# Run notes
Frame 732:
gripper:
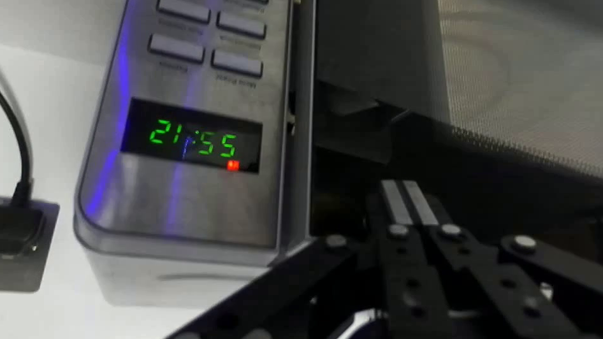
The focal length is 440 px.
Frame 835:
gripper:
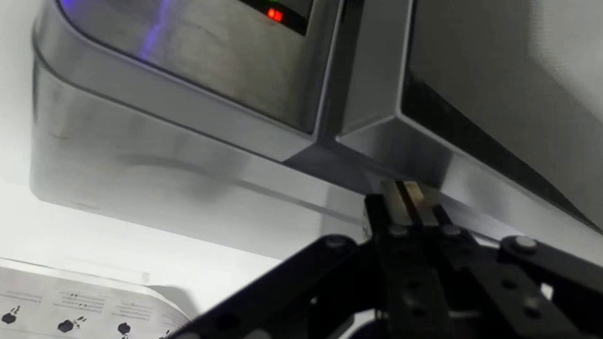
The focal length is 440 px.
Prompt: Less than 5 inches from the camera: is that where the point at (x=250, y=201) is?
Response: No.

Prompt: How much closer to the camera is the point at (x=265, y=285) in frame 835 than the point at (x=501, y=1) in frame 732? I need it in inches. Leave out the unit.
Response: 6.4

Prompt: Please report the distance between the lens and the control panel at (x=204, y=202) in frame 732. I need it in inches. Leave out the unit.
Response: 6.9

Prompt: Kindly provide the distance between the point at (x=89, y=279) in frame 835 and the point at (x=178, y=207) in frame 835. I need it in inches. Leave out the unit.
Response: 6.5

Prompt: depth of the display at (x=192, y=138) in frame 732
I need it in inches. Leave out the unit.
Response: 7.2

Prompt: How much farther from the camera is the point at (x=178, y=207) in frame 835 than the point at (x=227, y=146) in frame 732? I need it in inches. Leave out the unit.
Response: 3.0

